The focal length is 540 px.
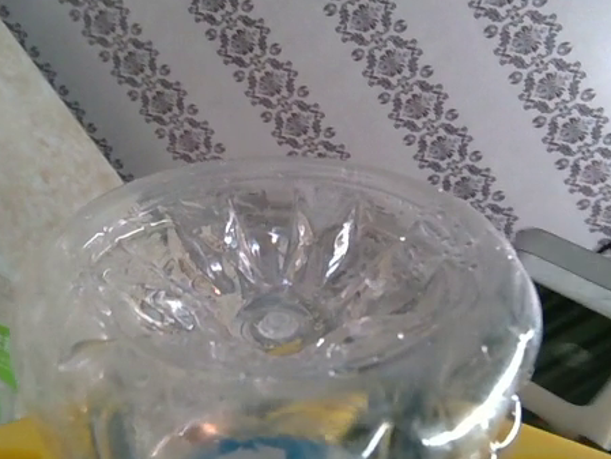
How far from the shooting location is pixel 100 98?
2.258ft

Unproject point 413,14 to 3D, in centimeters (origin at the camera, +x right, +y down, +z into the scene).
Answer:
(12.0, -24.1, 60.7)

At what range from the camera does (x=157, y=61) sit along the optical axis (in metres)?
0.663

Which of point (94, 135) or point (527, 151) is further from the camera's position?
point (94, 135)

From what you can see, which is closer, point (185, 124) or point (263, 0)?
point (263, 0)

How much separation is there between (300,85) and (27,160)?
1.050ft

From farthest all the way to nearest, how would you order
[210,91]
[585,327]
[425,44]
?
[210,91] > [425,44] > [585,327]

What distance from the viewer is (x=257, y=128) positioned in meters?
0.679

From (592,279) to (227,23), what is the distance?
57.5cm

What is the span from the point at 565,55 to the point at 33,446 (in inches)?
25.91

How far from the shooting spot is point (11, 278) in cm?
43.3

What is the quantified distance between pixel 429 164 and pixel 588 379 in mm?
521

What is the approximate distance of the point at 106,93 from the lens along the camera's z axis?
2.247 ft

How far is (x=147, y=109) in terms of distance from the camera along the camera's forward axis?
686mm

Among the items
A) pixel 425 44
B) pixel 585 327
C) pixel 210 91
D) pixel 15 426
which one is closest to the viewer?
pixel 15 426

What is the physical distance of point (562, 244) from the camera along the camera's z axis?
0.545ft

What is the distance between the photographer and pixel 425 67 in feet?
2.055

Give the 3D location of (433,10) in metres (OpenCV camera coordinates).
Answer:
(0.142, -0.243, 0.603)

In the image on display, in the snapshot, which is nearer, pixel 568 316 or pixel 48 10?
pixel 568 316

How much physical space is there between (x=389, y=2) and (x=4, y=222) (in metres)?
0.463

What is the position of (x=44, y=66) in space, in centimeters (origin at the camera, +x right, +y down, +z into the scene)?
(-34.4, -21.5, 68.1)

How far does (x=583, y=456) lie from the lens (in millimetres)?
73

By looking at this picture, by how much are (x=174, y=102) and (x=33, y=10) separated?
0.213 metres
